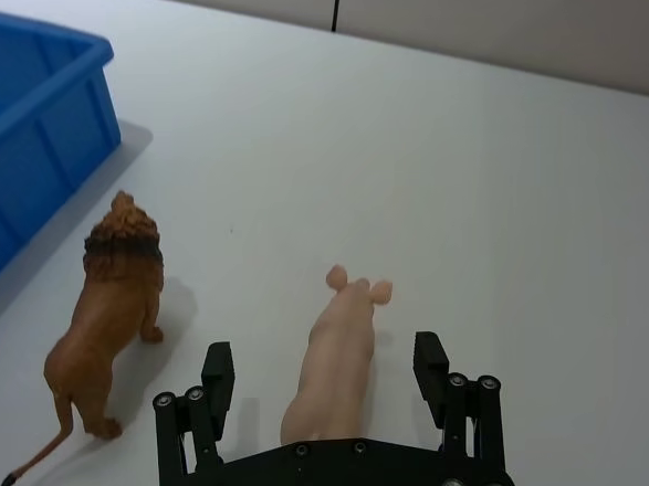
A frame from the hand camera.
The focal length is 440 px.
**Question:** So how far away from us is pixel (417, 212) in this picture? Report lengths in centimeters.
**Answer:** 29.1 centimeters.

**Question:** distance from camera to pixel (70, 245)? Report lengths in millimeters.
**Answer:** 247 millimeters.

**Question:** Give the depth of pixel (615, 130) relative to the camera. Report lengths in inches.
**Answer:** 14.8 inches.

